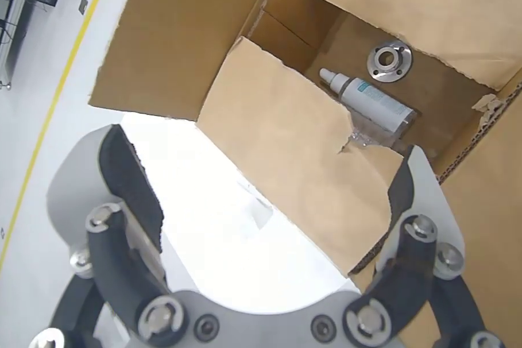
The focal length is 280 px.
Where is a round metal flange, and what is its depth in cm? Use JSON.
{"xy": [389, 61], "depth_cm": 36.8}
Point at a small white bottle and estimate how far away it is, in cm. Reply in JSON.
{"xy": [370, 101], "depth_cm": 34.7}
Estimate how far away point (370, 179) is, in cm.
22.4
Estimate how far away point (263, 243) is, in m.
0.46
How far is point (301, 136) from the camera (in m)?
0.26
